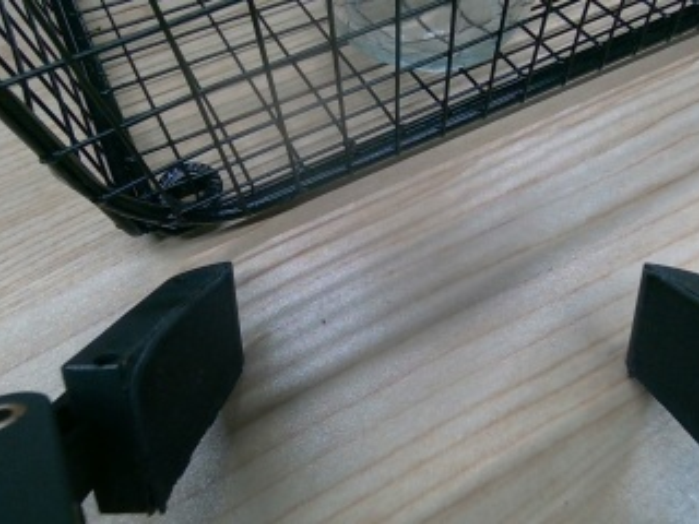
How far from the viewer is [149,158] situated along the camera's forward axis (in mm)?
129

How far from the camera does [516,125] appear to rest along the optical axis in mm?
128

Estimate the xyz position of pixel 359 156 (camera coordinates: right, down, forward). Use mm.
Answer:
(3, -26, 119)

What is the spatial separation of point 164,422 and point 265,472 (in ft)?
0.110

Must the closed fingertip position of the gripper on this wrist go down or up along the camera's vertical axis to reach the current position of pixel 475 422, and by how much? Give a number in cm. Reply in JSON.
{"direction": "down", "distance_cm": 2.5}

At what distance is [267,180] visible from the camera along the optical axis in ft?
0.405

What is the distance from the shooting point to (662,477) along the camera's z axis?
8.6 centimetres

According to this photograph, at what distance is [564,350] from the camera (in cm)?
9.8

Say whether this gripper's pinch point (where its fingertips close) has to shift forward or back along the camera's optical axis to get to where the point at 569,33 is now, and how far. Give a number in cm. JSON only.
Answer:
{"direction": "forward", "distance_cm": 2.9}

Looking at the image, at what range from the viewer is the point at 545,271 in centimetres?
10.7

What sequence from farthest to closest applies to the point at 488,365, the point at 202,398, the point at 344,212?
1. the point at 344,212
2. the point at 488,365
3. the point at 202,398

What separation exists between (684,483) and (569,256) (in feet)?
0.168

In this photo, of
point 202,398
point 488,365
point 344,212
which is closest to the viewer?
point 202,398

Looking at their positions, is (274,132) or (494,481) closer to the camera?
(494,481)

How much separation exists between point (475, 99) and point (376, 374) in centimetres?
7.6

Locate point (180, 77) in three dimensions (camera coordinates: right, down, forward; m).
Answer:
(-0.049, -0.053, 0.141)

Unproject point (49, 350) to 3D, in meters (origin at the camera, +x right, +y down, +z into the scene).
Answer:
(-0.065, 0.019, 0.107)

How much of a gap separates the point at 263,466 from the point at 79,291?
60mm

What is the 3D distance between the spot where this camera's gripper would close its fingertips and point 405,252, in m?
0.011

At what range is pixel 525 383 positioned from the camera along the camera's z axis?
0.096 m

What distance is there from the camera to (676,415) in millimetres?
75

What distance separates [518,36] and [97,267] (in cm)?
13.5

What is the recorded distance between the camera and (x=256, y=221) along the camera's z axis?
0.119 metres

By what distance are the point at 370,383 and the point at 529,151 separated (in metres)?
0.075

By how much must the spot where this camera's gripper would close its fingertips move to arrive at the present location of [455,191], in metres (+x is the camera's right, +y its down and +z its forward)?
(0.009, -0.026, 0.007)

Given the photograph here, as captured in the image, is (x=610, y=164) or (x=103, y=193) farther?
(x=610, y=164)

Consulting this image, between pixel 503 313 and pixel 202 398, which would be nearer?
pixel 202 398
